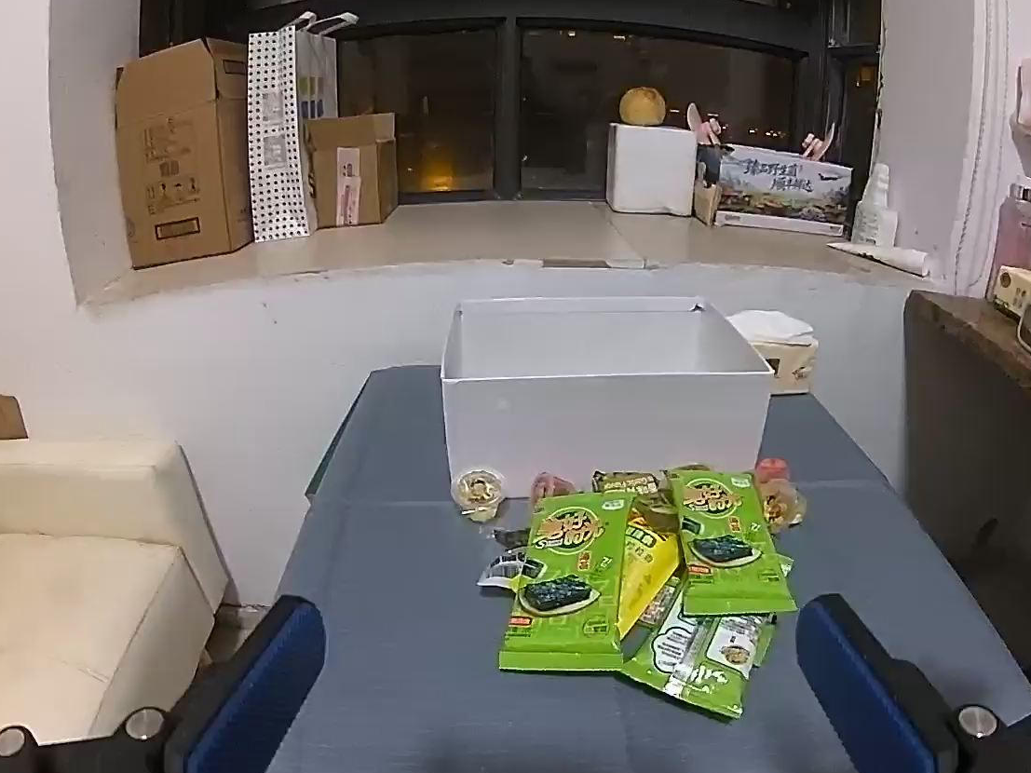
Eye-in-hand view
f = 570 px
The white box near (567,387) measures 11.0 inches across.
Of the two, the white box near (567,387) and the small green packet near (562,627), the farther is the white box.
